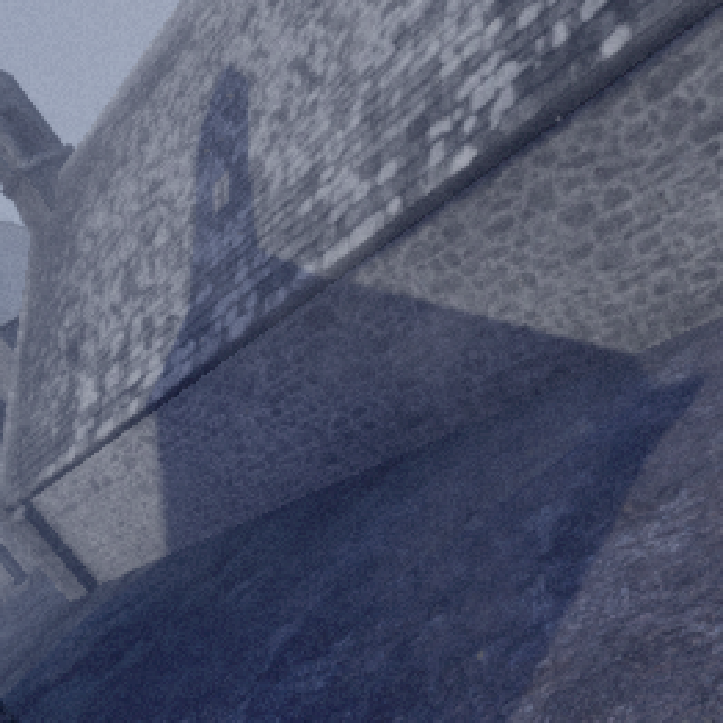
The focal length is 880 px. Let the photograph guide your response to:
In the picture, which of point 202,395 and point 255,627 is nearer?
point 255,627

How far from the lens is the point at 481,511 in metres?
9.14

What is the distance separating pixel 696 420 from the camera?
7.95m

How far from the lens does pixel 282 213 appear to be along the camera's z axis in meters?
13.9

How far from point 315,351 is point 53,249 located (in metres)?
12.4

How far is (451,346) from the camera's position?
12.2 metres

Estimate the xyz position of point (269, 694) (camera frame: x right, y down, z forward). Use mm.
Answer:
(-902, 3248, 8131)

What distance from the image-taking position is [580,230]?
10.5m

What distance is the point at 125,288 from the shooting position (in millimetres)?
18389

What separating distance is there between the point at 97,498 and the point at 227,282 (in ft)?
23.1

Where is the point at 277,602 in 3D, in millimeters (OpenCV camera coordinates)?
(-1061, 3041, 10619)

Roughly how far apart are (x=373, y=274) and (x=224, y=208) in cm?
436

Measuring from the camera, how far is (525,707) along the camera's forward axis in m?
5.42

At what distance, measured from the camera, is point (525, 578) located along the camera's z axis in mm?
7122

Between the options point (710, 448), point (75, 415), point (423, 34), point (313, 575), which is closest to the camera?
point (710, 448)

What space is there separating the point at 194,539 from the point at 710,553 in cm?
1346

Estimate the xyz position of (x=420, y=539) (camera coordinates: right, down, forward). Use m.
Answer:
(0.63, 1.98, 9.52)

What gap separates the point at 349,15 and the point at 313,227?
3238mm

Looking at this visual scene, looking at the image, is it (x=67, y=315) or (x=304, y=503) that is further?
(x=67, y=315)

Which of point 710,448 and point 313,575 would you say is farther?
point 313,575

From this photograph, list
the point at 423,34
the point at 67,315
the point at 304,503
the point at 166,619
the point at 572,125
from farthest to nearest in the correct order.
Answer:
the point at 67,315 > the point at 304,503 > the point at 166,619 > the point at 423,34 > the point at 572,125

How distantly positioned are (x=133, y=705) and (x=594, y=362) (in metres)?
7.14

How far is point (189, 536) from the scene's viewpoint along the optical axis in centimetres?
1782
